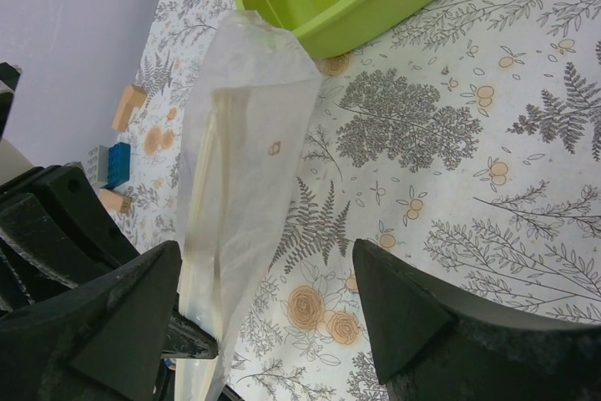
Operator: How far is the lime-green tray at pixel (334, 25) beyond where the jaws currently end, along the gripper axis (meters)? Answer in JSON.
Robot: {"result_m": 0.212}
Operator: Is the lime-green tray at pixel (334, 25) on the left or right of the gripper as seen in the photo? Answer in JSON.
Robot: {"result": "right"}
